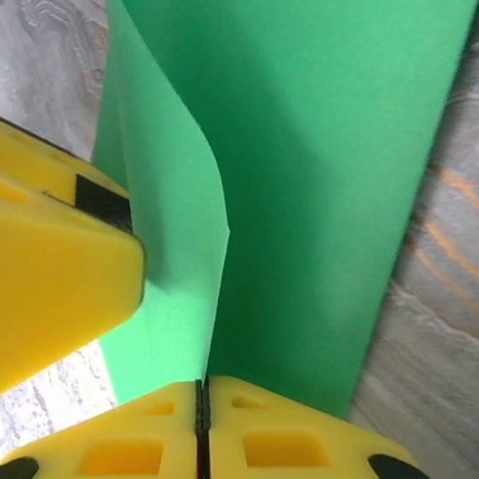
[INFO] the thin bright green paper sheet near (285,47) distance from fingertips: 7 centimetres.
